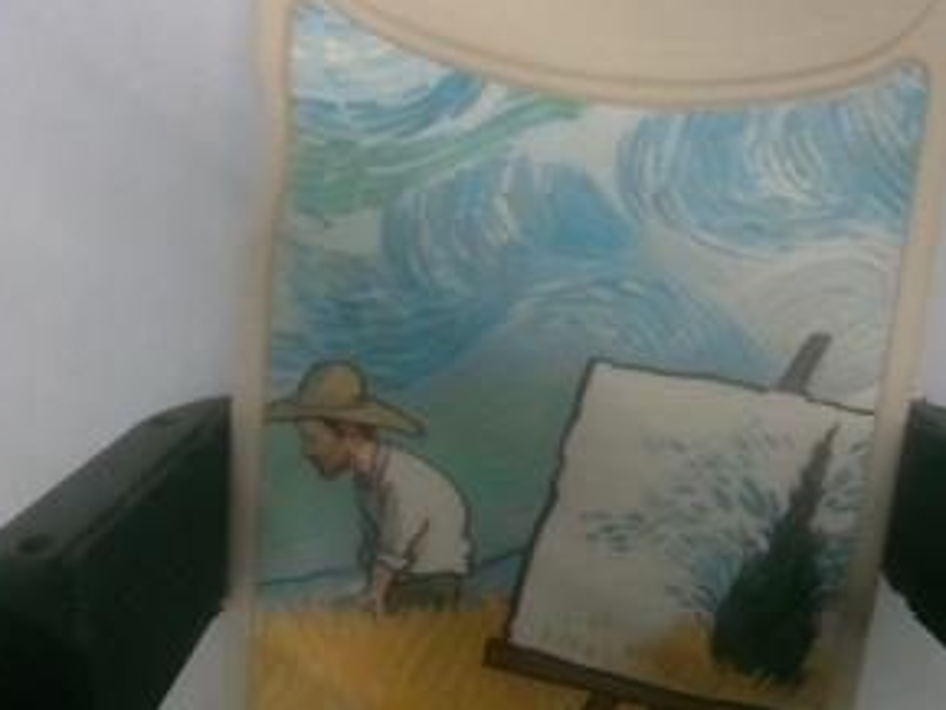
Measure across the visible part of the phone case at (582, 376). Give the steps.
Actual size ≈ 7.4 cm
Edge pixels: (240, 376), (908, 376)
Size in the image = 908 − 240 = 668 px
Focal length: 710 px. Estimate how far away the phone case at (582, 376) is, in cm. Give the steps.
Depth = focal length × actual size / size in the image = 710 × 7.4 / 668 = 7.9 cm
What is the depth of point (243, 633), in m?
0.081
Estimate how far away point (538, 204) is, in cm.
7.2
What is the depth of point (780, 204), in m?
0.073
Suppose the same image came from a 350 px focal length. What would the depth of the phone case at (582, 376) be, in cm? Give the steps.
Depth = focal length × actual size / size in the image = 350 × 7.4 / 668 = 3.9 cm
